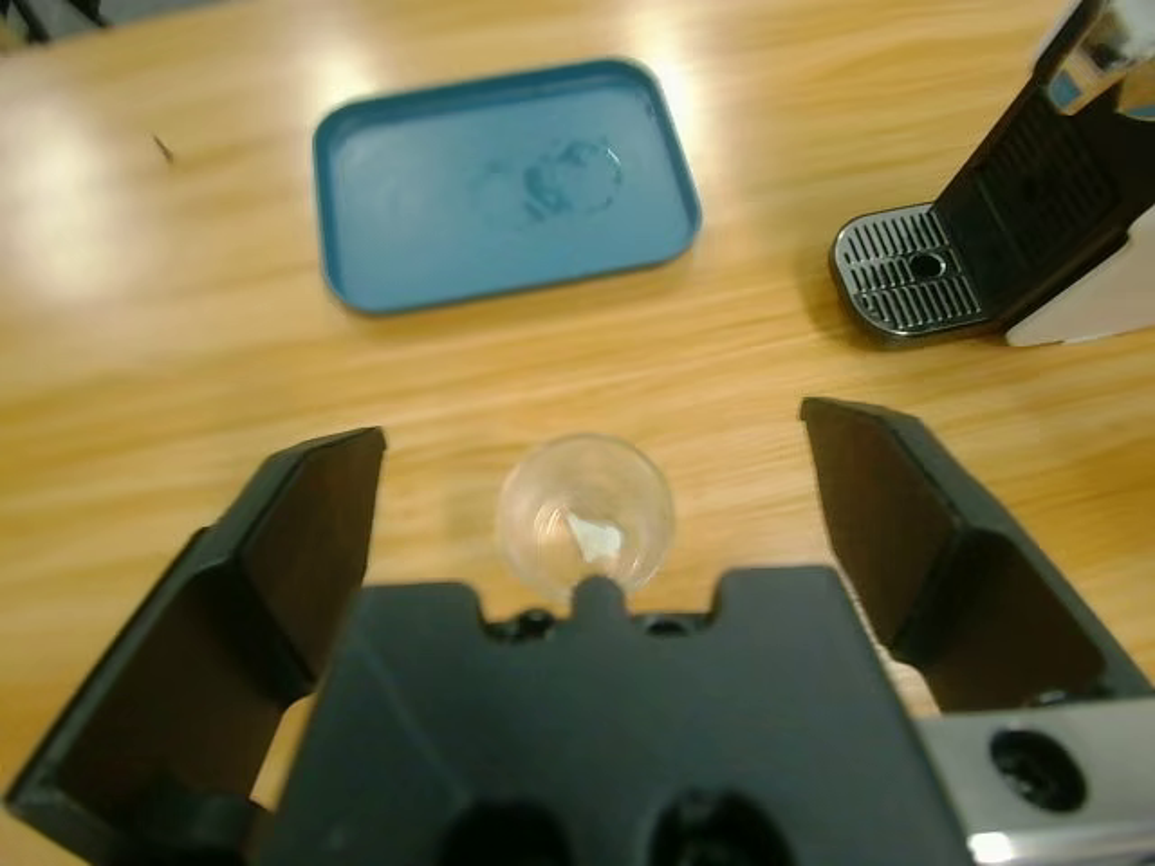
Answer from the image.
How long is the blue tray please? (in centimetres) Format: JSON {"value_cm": 24.0}
